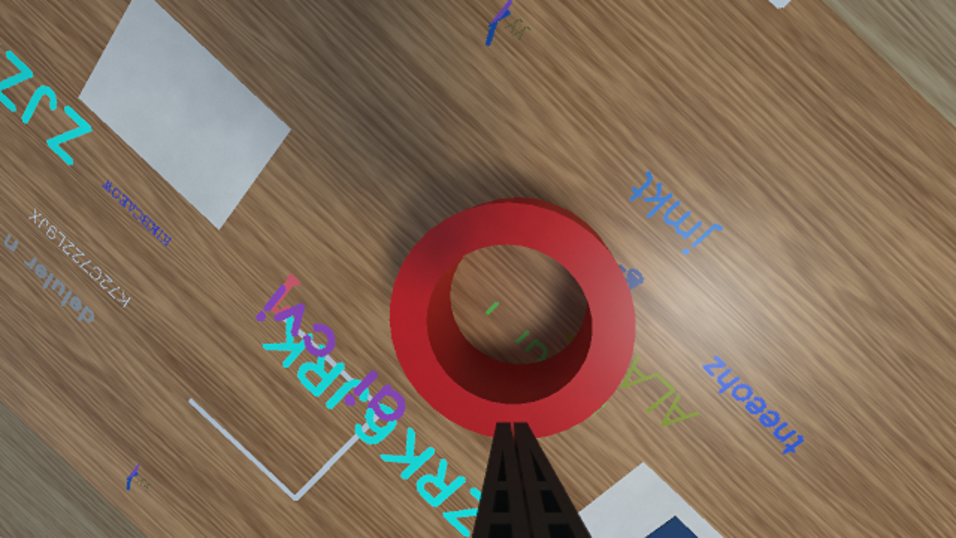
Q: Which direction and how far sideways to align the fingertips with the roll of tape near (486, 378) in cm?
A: 0.4cm left, roughly.
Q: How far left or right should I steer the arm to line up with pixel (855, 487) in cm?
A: Something like 19.1cm right.
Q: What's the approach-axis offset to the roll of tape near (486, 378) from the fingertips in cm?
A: Around 11.5cm forward.
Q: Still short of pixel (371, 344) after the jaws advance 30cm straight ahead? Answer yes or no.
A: No
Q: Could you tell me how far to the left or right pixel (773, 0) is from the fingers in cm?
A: About 12.5cm right, I think.
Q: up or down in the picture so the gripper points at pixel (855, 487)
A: In the picture, down.
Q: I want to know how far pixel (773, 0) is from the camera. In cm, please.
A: Looks like 21.0cm.
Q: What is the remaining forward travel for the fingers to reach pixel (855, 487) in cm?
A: Approx. 10.8cm.
